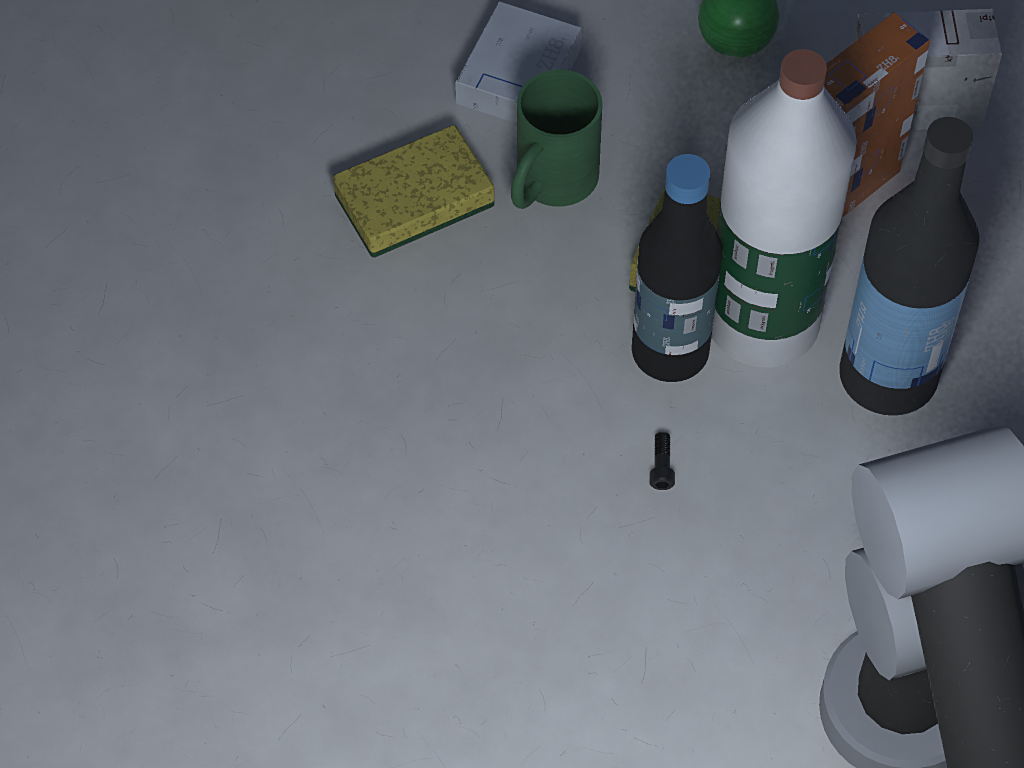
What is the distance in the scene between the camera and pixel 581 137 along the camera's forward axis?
179.9cm

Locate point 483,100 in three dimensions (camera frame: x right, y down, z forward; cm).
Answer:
(-2.3, -23.1, 190.4)

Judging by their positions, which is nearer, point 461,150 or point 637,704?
point 637,704

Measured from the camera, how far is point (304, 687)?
1.66 metres

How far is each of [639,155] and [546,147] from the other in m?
0.12

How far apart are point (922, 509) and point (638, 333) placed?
1.385 feet

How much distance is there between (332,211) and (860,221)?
421 mm

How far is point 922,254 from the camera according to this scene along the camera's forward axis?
159.9 cm

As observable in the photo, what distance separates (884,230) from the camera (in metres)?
1.61

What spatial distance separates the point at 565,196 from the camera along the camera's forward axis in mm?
1859

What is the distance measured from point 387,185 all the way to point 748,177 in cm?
35.9

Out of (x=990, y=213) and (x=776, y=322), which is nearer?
(x=776, y=322)

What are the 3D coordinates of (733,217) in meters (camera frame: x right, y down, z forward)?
(0.157, -0.118, 1.656)

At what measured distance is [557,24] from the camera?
1.93 meters

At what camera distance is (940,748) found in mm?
1595

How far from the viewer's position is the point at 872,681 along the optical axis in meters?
1.57

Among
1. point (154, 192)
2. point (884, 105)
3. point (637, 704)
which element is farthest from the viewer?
point (154, 192)
